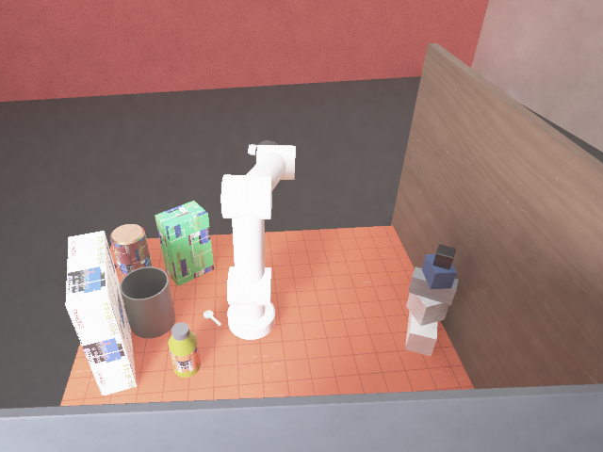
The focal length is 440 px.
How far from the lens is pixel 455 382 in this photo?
2.730ft

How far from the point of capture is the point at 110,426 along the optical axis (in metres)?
0.284

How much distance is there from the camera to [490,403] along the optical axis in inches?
11.91

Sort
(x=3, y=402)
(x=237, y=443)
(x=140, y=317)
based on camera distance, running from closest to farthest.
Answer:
(x=237, y=443), (x=140, y=317), (x=3, y=402)

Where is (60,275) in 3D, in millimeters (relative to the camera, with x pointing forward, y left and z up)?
(2138, 1181, -243)

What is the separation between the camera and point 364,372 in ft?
2.757

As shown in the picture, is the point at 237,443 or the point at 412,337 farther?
the point at 412,337

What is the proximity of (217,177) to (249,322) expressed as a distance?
216.2 centimetres

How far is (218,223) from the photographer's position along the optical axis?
252.5cm

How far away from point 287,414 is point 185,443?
0.254 ft

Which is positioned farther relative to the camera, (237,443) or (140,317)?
(140,317)

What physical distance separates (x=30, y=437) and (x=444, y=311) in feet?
2.424

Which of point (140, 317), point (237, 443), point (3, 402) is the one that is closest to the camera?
point (237, 443)

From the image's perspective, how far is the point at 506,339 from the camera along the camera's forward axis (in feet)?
2.348

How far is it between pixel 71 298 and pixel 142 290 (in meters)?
0.268

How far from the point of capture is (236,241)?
0.779 m

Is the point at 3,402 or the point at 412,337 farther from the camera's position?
the point at 3,402

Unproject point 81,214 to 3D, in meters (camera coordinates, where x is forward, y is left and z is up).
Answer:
(2.543, 1.282, 0.068)

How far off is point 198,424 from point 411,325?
0.649 m

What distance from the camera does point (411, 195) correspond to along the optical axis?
3.527 ft

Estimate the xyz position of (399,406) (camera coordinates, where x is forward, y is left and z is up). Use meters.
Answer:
(0.296, -0.064, -0.120)

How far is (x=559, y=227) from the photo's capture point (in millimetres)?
586

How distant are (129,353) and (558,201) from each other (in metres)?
0.720
